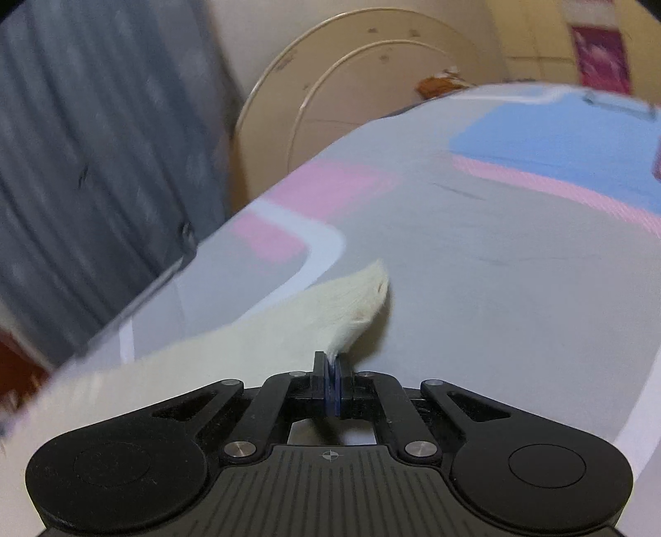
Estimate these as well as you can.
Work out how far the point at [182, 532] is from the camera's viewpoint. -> 33 mm from the camera.
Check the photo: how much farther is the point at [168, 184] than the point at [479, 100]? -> 617 mm, approximately.
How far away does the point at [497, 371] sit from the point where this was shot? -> That's 116 mm.
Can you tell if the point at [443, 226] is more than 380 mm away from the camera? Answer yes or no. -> no
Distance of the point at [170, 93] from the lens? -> The point at [170, 93] sits about 836 mm away.
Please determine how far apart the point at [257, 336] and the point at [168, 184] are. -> ~1027 mm
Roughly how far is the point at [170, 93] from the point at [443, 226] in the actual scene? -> About 1127 mm, straight-line.
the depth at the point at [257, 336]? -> That's 172 mm.
